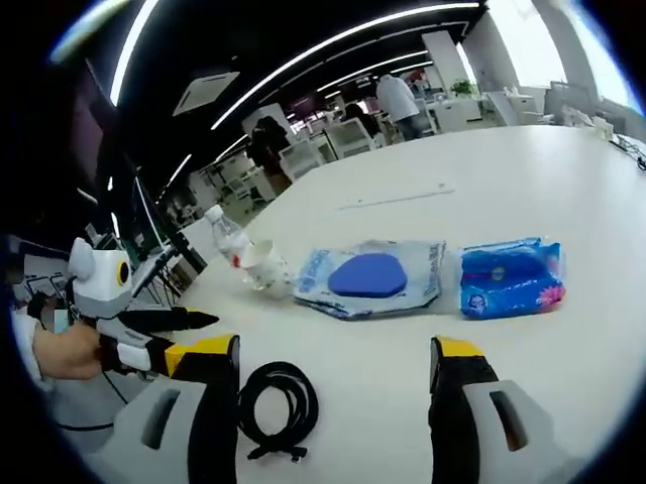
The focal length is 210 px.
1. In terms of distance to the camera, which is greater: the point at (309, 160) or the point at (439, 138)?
the point at (309, 160)
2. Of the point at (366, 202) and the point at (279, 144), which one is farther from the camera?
the point at (279, 144)
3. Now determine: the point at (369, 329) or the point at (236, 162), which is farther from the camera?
the point at (236, 162)
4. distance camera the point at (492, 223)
25.9 cm
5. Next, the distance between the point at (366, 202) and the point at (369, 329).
33.6 cm
